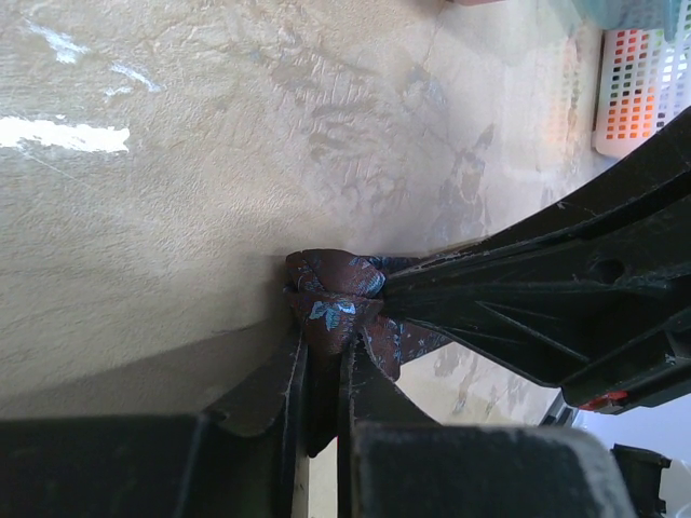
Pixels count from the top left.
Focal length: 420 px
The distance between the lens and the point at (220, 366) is 0.14 m.
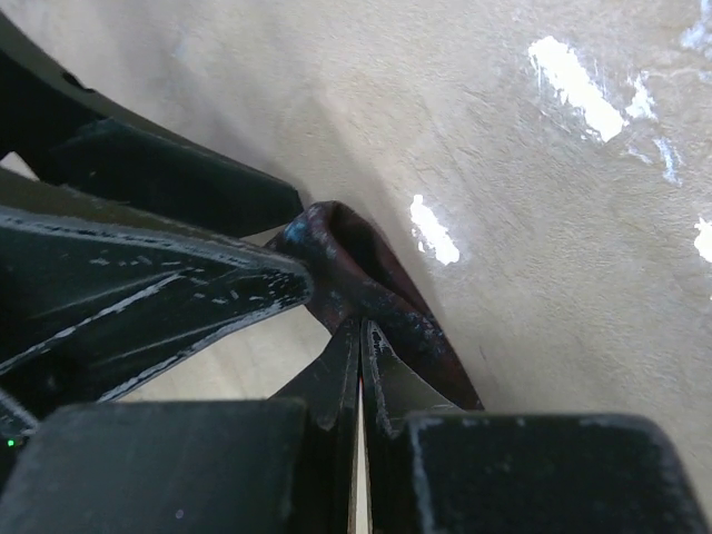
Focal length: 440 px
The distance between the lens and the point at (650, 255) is 0.12 m.
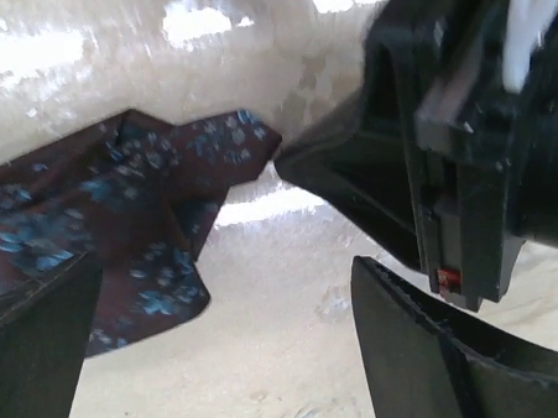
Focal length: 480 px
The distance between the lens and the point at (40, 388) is 0.10 m.
